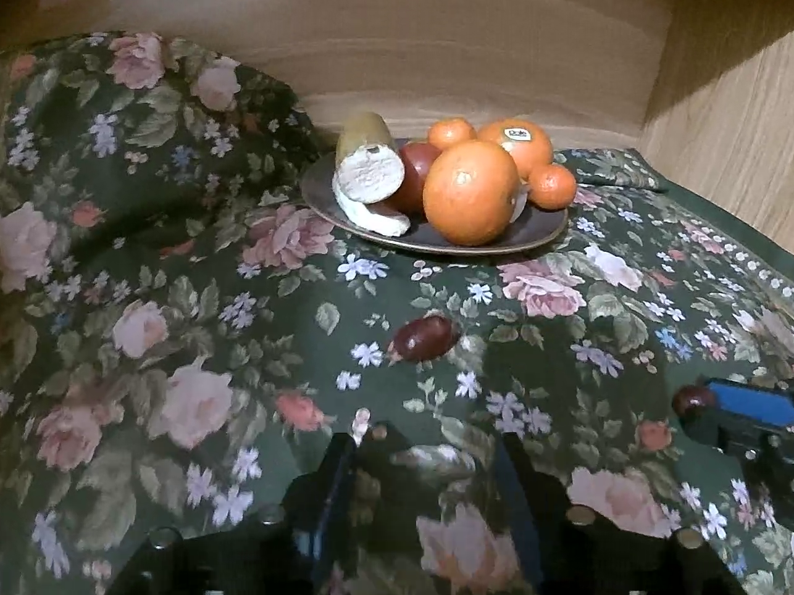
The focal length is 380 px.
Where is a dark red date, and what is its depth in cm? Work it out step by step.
Position in the image: (424, 339)
Opposite edges: (390, 349), (456, 329)
Size in the image = √((456 - 390)² + (349 - 329)²) = 69 px
Actual size ≈ 3.3 cm
Distance from the camera = focal length × actual size / size in the image = 380 × 3.3 / 69 = 18.2 cm
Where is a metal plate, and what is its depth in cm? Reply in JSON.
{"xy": [534, 228], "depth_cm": 24.5}
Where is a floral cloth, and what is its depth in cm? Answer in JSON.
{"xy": [194, 328], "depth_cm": 16.8}
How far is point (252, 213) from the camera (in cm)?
22.6
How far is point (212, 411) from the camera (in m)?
0.135
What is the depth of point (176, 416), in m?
0.130
